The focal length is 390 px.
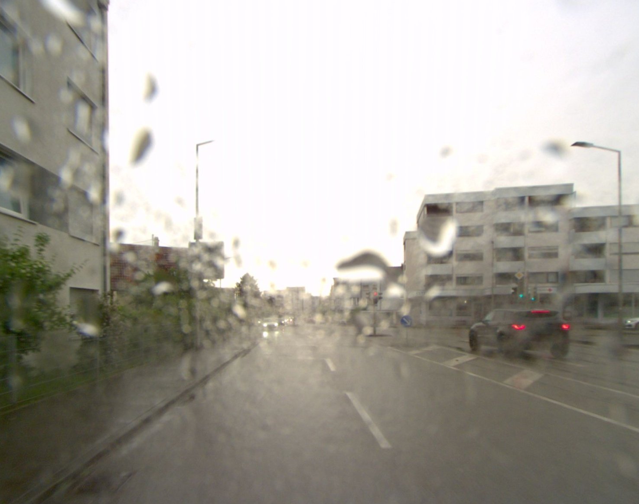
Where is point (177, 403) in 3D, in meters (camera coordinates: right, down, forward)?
(-2.57, 2.71, 6.61)

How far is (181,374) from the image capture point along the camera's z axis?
965cm

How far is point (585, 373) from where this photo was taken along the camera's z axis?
10.00 meters

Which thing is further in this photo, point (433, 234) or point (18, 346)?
point (433, 234)

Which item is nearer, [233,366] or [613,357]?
[233,366]

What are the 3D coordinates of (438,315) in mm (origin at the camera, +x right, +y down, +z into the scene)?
(13737, 7559, 46355)

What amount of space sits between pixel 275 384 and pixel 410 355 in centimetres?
698

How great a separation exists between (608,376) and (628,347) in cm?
829

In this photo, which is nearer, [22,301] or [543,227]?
[22,301]

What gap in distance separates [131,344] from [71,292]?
2.21 meters

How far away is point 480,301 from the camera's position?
46020 millimetres

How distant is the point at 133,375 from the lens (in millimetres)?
9242

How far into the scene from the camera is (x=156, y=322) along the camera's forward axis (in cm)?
1303

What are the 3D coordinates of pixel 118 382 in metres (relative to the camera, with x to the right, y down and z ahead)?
(-4.57, 2.94, 8.28)

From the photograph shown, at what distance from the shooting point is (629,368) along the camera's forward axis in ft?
37.0

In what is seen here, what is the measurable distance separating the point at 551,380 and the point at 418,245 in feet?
153

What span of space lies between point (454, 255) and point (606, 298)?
48.3ft

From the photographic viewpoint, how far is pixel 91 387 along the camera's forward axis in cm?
756

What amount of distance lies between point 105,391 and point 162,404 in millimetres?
1763

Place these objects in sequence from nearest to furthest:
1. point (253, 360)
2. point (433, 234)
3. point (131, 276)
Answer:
point (253, 360), point (131, 276), point (433, 234)

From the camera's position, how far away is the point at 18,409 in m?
5.86

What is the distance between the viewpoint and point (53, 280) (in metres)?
6.50

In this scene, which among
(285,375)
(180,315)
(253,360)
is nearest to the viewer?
(285,375)
